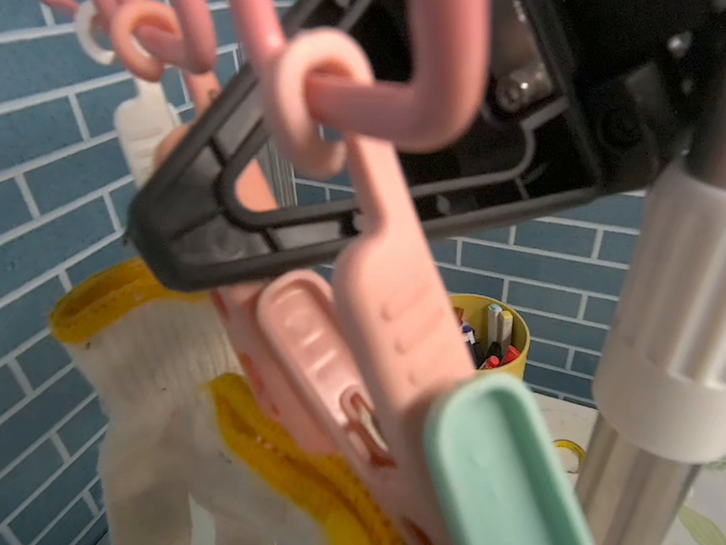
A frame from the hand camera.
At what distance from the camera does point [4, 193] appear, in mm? Maybe 354 mm.
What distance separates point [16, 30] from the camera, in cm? Point [16, 30] sits about 34.0 cm away.
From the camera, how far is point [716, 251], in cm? I'd estimate 7.2 cm.
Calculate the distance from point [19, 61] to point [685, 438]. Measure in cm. Around 44.4 cm, point to point.
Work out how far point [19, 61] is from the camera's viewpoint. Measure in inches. Its depth is about 13.6 in.
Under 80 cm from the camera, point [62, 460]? Yep.
